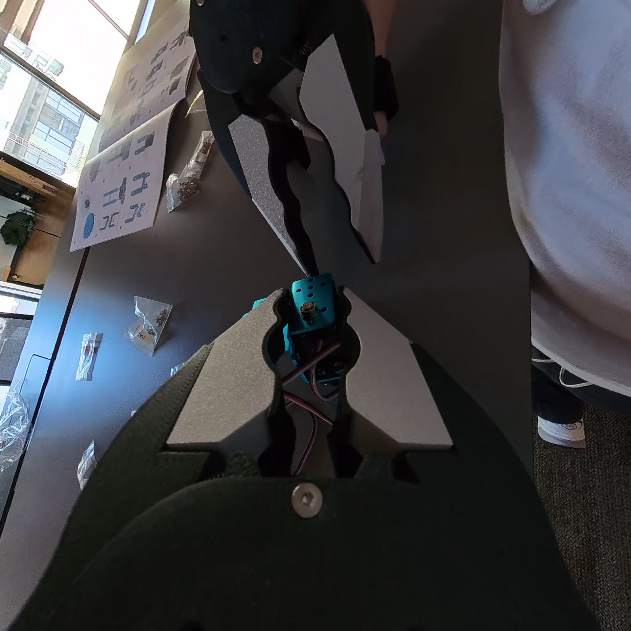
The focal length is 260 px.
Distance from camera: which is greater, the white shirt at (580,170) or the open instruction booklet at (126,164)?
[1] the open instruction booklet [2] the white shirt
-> 1
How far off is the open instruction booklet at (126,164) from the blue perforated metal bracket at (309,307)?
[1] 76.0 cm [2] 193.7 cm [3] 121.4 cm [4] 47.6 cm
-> 4
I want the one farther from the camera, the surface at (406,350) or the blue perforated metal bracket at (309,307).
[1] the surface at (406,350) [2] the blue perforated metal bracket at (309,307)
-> 2
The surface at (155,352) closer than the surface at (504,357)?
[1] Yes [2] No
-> 2
